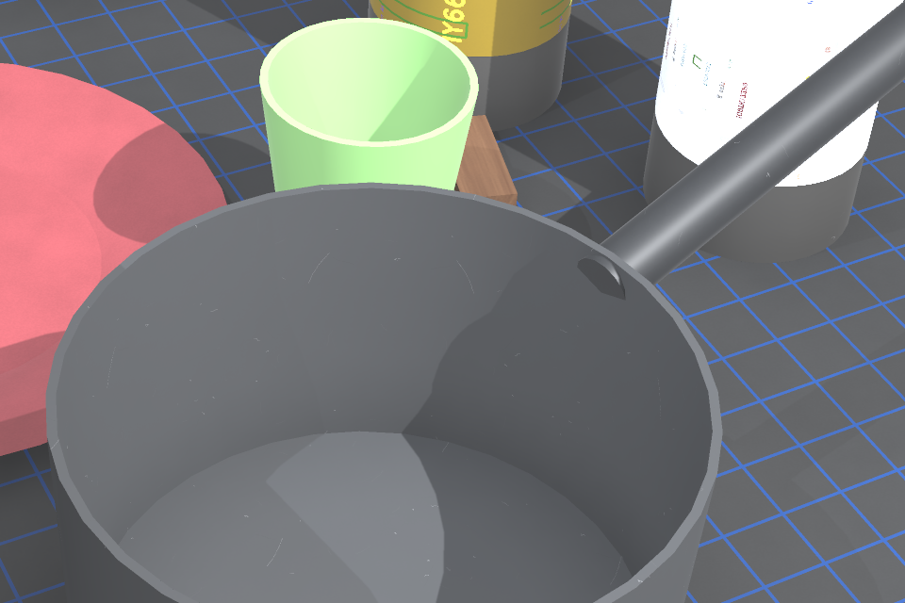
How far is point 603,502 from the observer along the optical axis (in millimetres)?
743

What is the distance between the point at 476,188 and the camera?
876 mm

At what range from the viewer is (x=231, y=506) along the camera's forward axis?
748 mm

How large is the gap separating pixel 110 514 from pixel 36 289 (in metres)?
0.140

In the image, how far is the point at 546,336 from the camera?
2.387 ft

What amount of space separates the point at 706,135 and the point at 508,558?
202 mm

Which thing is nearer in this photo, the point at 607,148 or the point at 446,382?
the point at 446,382

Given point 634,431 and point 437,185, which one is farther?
point 437,185

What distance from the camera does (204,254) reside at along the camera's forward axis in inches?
27.49

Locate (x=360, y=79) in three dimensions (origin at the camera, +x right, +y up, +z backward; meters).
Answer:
(-0.035, 0.085, -0.824)

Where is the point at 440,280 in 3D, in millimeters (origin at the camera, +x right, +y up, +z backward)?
(-4, 7, -731)

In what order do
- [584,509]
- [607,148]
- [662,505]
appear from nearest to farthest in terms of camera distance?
[662,505] < [584,509] < [607,148]

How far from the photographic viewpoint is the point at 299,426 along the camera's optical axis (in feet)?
2.531

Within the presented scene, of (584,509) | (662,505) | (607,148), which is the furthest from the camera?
(607,148)

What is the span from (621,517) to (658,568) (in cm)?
14.2

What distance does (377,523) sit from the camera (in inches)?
29.38

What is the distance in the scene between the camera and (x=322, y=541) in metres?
0.738

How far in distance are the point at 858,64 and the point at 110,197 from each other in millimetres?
306

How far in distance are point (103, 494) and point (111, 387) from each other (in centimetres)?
4.0

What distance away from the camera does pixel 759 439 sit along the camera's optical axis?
2.611 feet

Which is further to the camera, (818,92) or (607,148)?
(607,148)

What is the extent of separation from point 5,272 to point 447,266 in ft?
0.659

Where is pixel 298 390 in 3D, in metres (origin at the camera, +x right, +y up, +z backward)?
(-0.055, -0.032, -0.760)
